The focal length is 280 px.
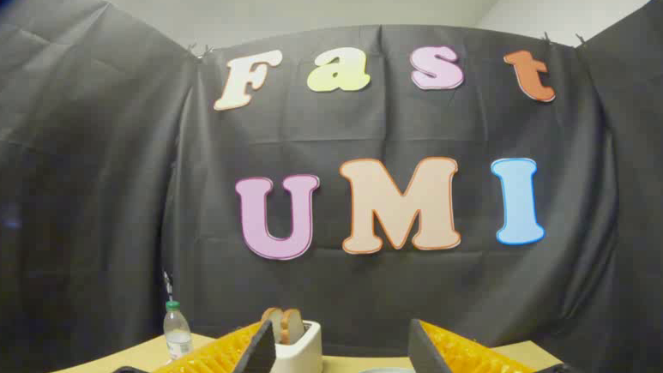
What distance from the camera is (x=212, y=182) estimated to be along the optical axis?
0.931m

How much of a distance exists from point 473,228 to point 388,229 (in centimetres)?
24.5

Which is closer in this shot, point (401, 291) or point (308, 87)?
point (401, 291)

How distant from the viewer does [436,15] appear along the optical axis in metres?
1.173

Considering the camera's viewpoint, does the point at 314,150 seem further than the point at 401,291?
Yes

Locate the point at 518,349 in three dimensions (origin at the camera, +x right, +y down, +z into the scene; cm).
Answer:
(51.7, 50.6, 51.7)

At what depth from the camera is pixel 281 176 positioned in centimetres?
88.0

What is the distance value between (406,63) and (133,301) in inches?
53.80

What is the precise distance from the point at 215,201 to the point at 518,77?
3.891 ft

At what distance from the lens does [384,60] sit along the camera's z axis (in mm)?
901

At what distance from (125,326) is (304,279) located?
71.3 centimetres

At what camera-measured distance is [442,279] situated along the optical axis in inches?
27.46

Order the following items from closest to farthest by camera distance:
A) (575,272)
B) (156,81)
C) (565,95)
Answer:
(575,272) → (565,95) → (156,81)

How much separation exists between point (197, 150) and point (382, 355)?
40.67 inches

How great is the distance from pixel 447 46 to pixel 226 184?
0.983 metres

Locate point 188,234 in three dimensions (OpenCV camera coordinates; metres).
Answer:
(-0.518, 0.184, 0.905)

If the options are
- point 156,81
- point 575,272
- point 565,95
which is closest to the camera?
point 575,272

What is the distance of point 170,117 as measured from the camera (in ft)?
3.318

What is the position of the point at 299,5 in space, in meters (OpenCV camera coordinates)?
(-0.198, -1.179, 1.255)

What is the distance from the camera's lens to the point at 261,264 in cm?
83.0

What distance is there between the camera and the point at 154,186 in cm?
91.1

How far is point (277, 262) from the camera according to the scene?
32.25 inches

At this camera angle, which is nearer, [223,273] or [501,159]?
[501,159]
